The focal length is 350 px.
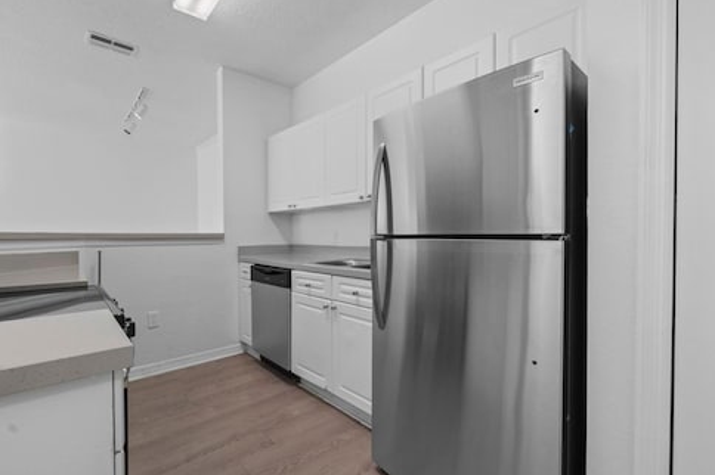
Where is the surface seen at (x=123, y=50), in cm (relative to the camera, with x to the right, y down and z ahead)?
(-190, -151, 261)

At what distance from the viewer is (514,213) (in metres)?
1.16

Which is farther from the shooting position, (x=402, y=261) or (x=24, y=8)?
(x=24, y=8)

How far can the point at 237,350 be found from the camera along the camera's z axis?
10.0 ft

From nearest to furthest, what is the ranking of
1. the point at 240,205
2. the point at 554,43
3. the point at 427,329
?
the point at 427,329 < the point at 554,43 < the point at 240,205

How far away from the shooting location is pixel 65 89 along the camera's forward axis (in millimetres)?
3265

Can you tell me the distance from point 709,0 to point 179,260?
3.08 m

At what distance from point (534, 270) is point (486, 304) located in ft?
0.61

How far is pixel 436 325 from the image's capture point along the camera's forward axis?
134 centimetres

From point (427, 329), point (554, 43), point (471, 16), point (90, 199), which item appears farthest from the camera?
point (90, 199)

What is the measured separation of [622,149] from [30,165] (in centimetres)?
562

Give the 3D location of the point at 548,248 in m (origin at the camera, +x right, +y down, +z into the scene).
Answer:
(0.55, 0.03, 1.10)

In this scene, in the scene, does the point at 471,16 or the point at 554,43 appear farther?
the point at 471,16

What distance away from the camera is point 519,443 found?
1.16m

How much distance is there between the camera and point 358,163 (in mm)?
2493

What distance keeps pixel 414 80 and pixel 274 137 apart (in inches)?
61.6

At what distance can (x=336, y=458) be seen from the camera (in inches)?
67.5

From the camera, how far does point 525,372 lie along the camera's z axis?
1.15m

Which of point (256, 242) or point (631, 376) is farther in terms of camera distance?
point (256, 242)

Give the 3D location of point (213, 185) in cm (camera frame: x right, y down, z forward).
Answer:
(-203, -73, 465)

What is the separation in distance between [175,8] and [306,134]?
4.05 ft

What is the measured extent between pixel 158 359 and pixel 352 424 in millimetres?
1643

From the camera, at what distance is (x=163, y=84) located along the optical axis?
3.36 metres
